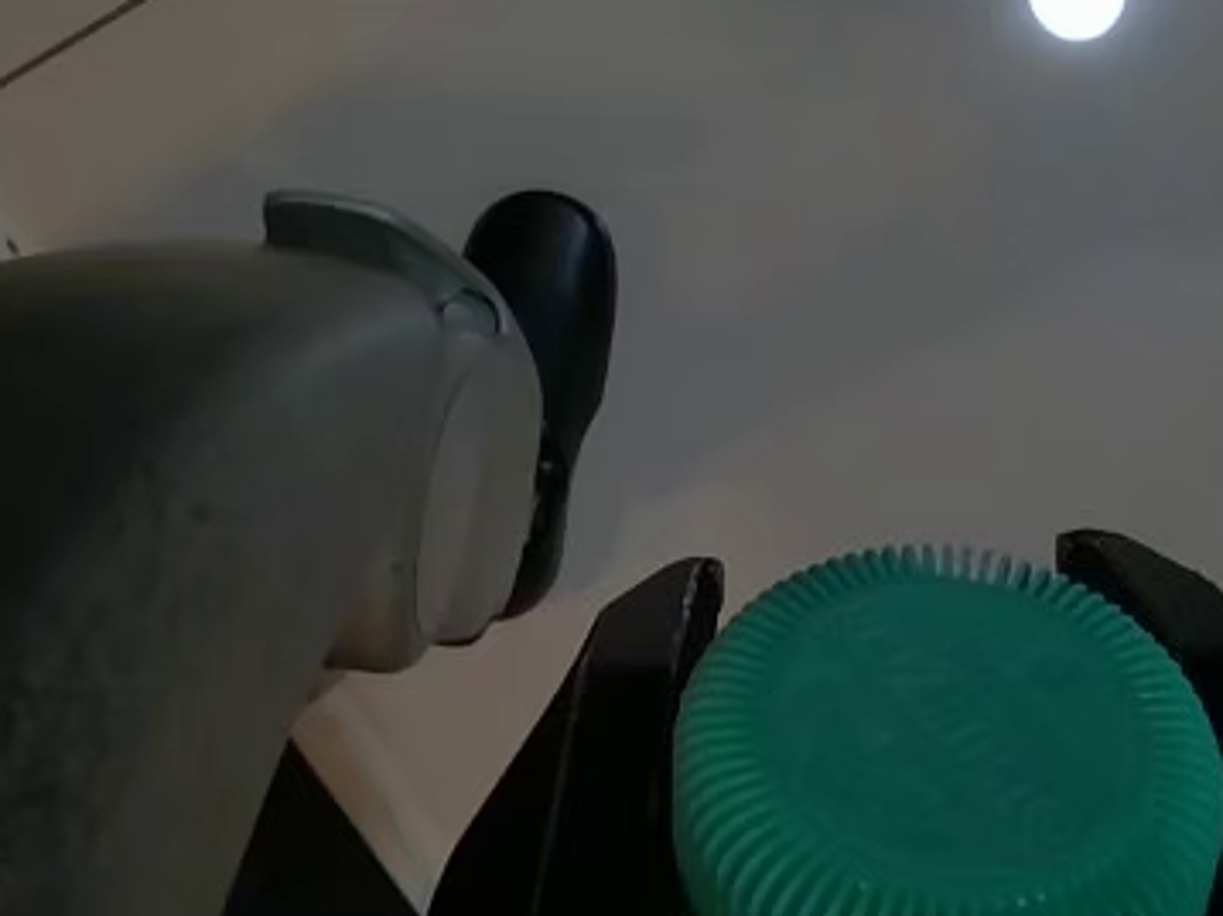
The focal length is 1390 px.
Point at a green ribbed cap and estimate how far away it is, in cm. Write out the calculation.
Pixel: (951, 794)
Edges: (678, 840), (1221, 840)
Span in pixels = 1221 - 678 = 543 px
True span ≈ 2.6 cm
Distance = focal length × true span / span in pixels = 1390 × 2.6 / 543 = 6.7 cm
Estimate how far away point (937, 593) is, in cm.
7.6
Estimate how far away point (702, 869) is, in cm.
6.6
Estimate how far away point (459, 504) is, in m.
0.308
